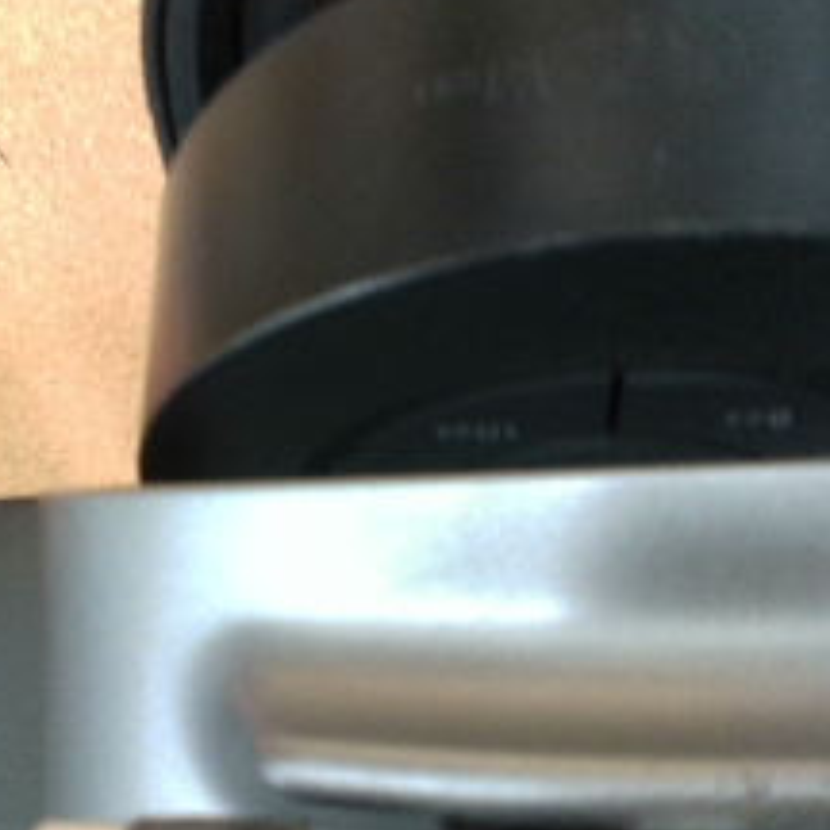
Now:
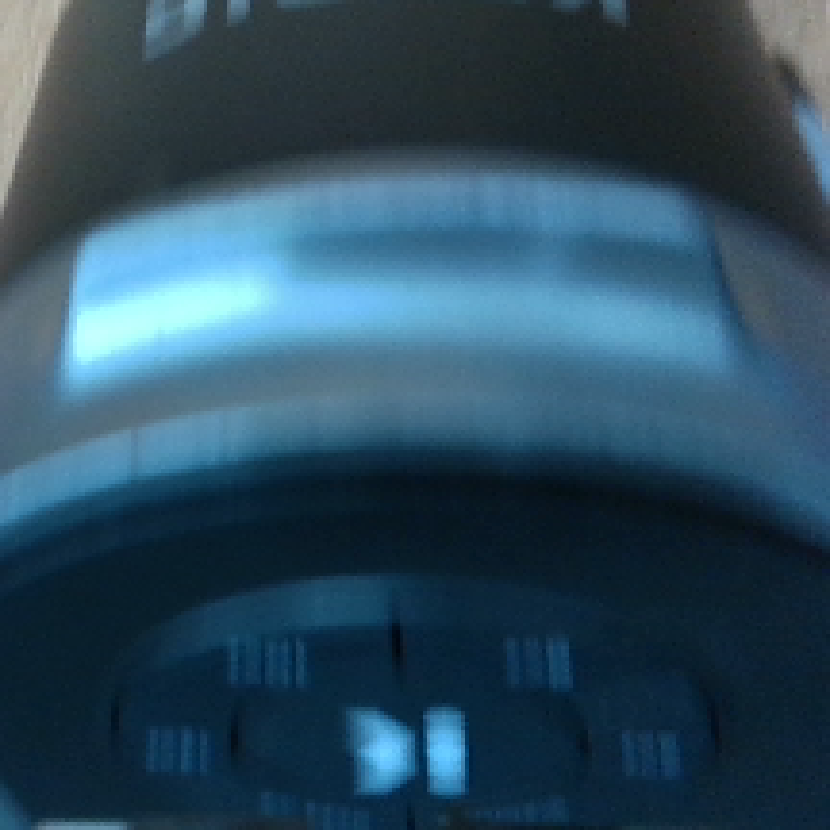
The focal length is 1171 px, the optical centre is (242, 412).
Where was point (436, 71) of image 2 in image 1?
out of view
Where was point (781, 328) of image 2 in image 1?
out of view
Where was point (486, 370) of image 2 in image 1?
out of view
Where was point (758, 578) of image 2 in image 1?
out of view
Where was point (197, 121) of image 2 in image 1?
out of view
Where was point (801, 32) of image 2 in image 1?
out of view
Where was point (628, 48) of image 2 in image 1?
out of view
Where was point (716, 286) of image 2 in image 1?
out of view
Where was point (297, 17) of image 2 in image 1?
out of view
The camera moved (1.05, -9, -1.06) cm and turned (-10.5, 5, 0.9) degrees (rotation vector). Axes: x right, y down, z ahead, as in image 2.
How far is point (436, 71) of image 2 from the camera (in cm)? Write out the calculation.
Same point in image 1: out of view, so can't triangulate
Depth ≈ 11.9 cm
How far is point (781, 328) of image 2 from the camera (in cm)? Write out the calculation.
Same point in image 1: out of view, so can't triangulate
Depth ≈ 10.2 cm
